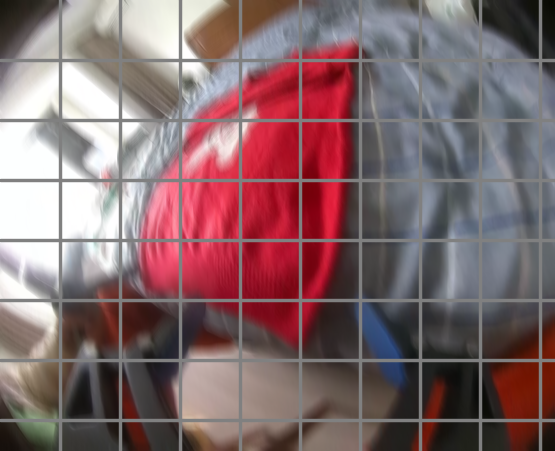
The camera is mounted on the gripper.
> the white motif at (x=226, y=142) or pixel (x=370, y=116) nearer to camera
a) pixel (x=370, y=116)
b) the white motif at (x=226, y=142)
a
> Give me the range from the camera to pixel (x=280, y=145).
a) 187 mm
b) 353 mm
a
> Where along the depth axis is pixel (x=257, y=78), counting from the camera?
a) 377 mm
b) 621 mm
a
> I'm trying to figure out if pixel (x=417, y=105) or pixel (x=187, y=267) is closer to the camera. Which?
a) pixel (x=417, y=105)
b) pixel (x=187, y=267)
a
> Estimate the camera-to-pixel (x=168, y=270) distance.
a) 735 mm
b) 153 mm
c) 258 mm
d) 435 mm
c
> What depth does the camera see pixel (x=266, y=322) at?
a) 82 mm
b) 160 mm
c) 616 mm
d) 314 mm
b
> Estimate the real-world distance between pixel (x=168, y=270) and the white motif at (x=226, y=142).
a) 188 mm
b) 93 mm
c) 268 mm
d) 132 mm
a
